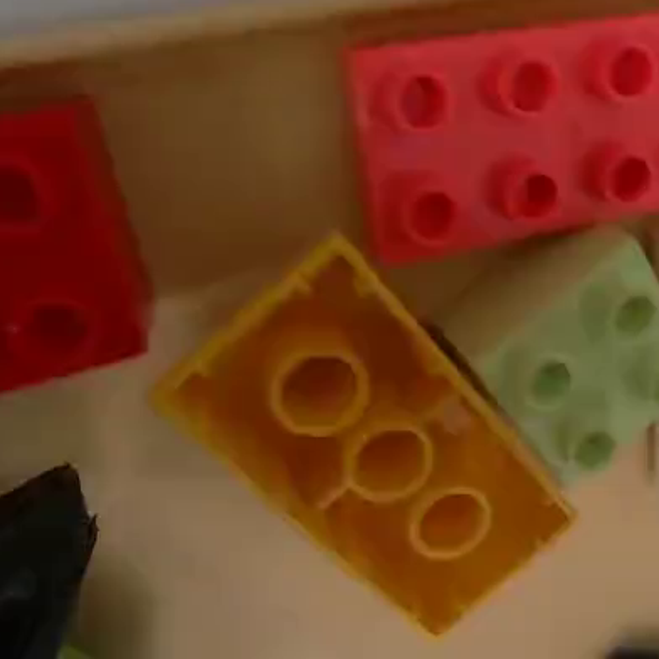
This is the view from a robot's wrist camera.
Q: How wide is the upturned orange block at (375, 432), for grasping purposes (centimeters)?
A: 3.2 cm
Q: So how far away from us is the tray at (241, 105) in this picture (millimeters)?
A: 97 mm
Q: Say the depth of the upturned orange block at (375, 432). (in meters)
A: 0.094 m
